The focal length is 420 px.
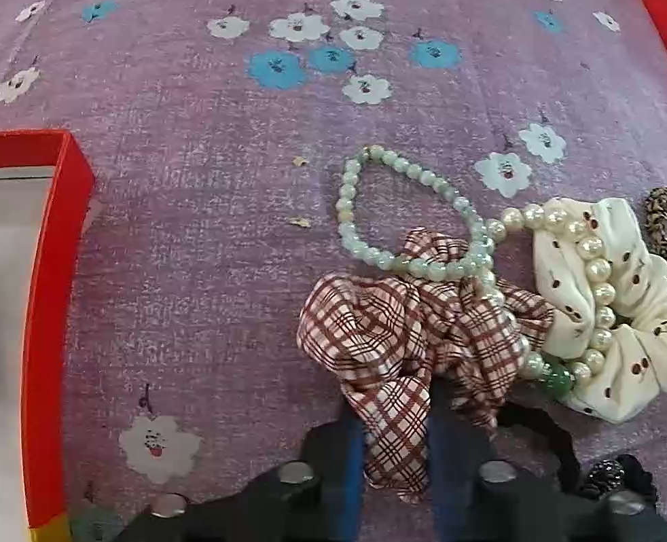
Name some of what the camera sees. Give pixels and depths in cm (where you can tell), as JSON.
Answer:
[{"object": "plaid scrunchie", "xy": [401, 333], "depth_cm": 11.2}, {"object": "green bracelet", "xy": [411, 217]}, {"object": "red tray", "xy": [54, 263], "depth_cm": 11.5}]

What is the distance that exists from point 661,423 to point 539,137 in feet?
0.485

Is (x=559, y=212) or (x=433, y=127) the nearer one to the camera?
(x=559, y=212)

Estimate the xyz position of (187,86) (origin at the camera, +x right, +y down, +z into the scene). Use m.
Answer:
(-0.065, -0.079, 0.161)

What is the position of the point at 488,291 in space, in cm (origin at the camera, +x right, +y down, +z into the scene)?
(5.0, 0.6, 12.8)

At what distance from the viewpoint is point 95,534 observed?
0.104 metres

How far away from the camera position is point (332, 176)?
0.505ft

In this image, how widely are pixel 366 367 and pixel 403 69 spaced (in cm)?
14.0

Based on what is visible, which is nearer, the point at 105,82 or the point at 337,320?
the point at 337,320

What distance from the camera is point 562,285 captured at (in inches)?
5.09

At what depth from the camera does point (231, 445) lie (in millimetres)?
120

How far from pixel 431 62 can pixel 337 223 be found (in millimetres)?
100

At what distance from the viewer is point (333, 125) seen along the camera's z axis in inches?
6.35

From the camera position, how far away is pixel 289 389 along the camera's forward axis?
0.128 metres

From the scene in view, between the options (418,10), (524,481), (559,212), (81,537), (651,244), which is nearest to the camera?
(524,481)

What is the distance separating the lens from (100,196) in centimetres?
14.2

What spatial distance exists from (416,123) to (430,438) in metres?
0.129

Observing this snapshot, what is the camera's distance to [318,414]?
0.416 feet
